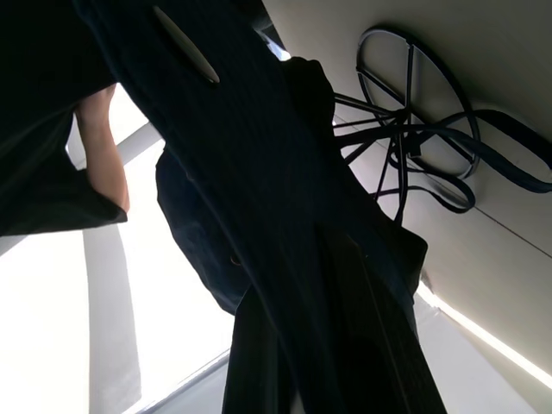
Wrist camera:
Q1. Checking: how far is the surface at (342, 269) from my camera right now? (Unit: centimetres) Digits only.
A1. 7.2

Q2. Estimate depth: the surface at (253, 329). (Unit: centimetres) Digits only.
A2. 6.4

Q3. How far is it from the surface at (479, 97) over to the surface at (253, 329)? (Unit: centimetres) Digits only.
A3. 18.5

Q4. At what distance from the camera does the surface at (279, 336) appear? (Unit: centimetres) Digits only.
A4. 6.2

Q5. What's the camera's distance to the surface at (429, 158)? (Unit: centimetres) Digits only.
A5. 29.3

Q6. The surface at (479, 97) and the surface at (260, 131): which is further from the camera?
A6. surface at (479, 97)

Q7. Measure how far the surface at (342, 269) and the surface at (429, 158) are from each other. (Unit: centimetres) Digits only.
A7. 25.8

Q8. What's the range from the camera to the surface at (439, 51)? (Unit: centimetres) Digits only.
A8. 19.2

